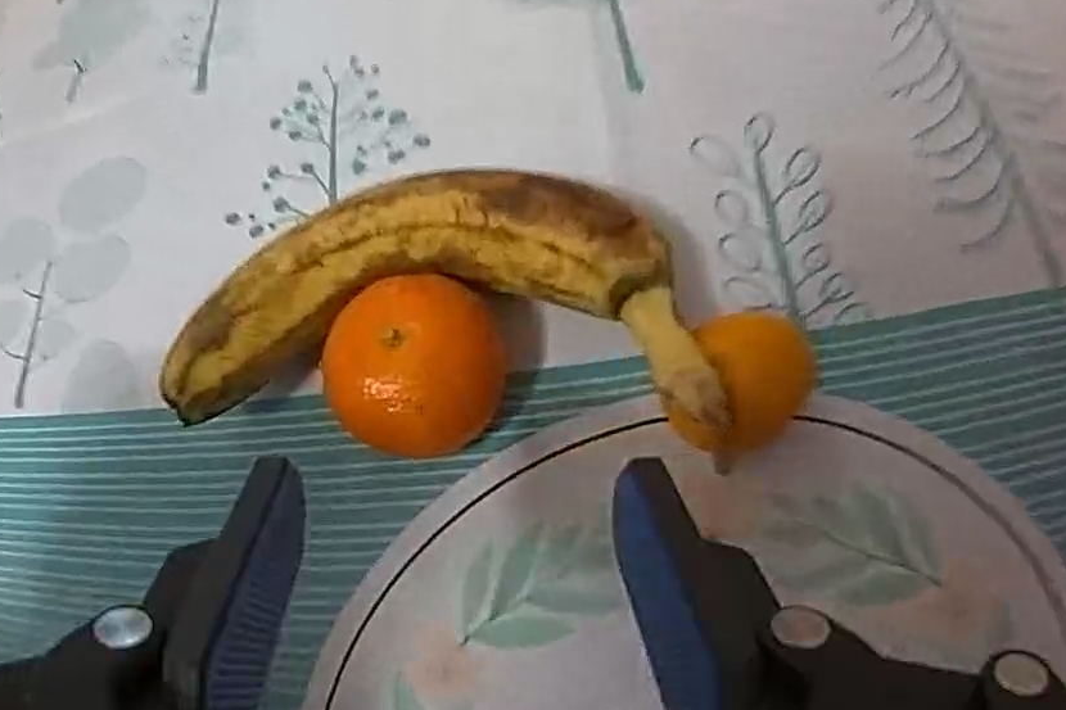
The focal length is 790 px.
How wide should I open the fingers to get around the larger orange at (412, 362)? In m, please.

0.045

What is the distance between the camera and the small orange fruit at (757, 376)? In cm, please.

15.9

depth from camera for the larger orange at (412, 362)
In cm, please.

17.7

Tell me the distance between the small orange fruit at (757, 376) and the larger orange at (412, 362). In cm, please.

7.7

